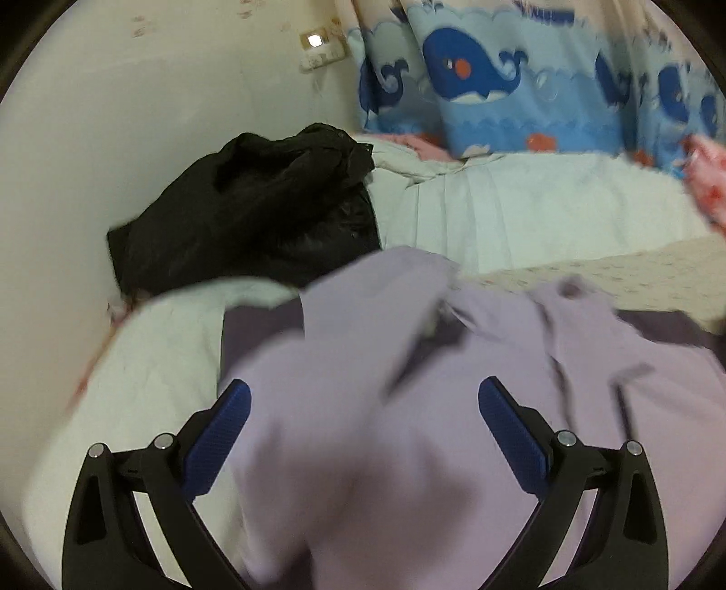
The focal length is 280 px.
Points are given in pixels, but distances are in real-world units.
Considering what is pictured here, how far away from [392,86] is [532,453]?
0.909 metres

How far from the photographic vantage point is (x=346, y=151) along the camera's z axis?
0.471 meters

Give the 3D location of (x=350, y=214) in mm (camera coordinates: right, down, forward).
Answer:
(-25, -163, 488)

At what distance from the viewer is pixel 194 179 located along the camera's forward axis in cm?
40.7

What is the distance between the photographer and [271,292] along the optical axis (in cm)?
41.8

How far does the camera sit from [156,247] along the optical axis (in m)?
0.386

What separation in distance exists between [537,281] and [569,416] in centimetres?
20.4

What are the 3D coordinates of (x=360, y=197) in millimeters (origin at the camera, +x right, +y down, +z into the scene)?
(-7, -207, 512)

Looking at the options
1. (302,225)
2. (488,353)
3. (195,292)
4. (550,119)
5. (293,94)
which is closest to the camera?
(488,353)

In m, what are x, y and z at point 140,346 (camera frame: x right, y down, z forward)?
(-0.280, 0.050, 0.270)

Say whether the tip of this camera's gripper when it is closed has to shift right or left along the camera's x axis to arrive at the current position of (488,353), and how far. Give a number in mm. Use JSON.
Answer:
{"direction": "right", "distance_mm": 122}

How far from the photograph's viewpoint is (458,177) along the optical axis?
0.565 metres

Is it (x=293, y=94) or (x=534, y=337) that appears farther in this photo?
(x=293, y=94)

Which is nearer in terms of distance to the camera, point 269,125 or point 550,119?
point 550,119

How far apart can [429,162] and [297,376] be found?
2.113 ft

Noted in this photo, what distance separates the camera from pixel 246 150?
1.509 feet

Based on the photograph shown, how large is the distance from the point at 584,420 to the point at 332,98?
3.482 ft

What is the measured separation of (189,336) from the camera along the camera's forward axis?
29.5 centimetres

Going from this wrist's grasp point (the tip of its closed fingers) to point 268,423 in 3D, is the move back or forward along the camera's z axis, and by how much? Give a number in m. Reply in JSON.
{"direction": "forward", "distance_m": 0.061}

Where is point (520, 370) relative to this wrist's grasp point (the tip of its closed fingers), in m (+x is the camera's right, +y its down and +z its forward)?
(0.151, 0.027, 0.107)

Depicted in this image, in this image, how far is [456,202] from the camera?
1.691ft

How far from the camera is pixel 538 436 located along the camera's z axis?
69mm

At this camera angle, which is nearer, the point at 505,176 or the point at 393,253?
the point at 393,253

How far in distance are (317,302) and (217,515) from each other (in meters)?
0.238

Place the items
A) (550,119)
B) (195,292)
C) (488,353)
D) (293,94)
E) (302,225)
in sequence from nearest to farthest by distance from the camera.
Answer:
1. (488,353)
2. (195,292)
3. (302,225)
4. (550,119)
5. (293,94)

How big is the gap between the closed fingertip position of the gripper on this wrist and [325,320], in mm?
148

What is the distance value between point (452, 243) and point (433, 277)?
0.171m
